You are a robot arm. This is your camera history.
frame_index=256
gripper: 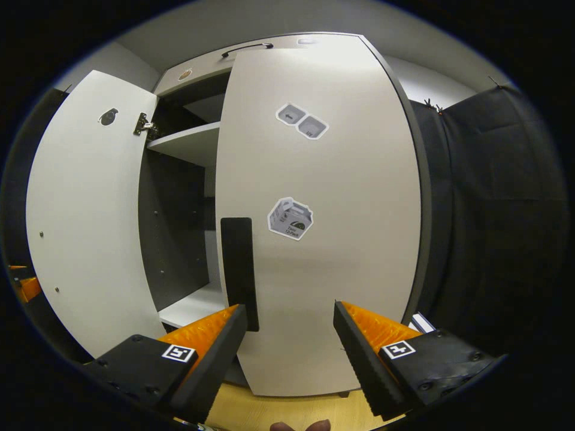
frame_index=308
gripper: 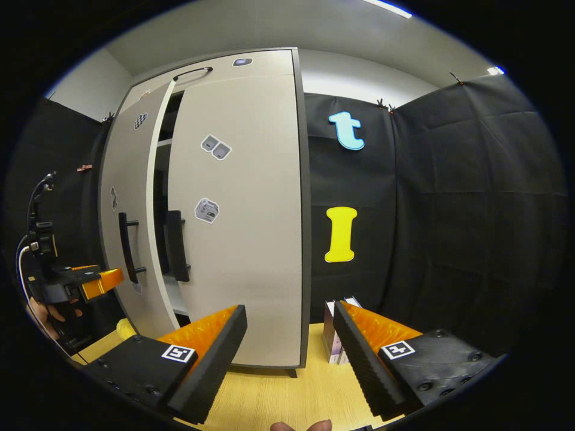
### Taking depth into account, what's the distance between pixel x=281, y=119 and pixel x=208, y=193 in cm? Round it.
20 cm

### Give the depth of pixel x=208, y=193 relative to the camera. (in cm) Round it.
32 cm

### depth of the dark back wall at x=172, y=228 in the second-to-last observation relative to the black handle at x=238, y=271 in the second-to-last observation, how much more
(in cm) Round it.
21 cm

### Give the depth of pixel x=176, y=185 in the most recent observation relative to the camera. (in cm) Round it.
32 cm

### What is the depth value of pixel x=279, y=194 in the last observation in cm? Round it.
32 cm

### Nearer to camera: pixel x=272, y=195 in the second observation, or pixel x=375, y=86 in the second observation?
Pixel x=272, y=195 in the second observation

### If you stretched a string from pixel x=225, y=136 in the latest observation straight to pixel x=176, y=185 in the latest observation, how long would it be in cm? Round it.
14 cm

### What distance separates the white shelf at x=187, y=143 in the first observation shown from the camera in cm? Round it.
34 cm

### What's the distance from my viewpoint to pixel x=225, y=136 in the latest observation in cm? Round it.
32 cm

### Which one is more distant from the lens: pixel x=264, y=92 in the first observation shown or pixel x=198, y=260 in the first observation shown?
Pixel x=198, y=260 in the first observation shown

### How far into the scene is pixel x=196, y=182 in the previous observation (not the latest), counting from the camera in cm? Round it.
54 cm

